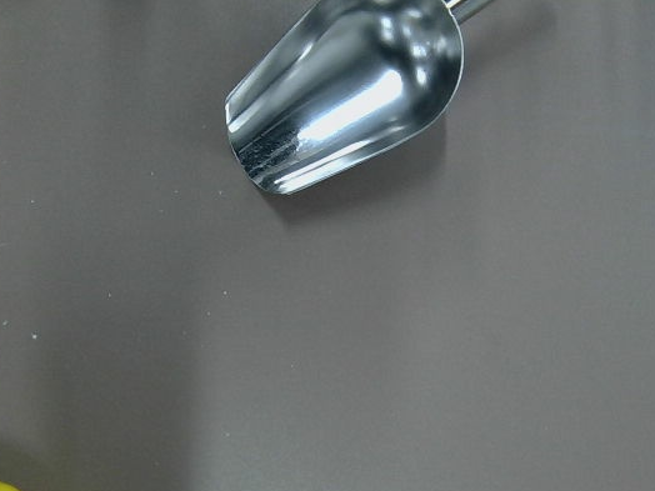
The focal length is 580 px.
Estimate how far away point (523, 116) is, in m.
0.372
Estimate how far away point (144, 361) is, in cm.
35.5
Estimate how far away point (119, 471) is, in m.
0.352
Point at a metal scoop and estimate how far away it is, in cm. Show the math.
Location: (364, 73)
Edge pixels: (313, 8), (429, 123)
Size in the image = sqrt((429 - 313)^2 + (123 - 8)^2) = 163 px
Real size ≈ 9.5 cm
Depth = focal length * real size / size in the image = 580 * 9.5 / 163 = 33.8 cm
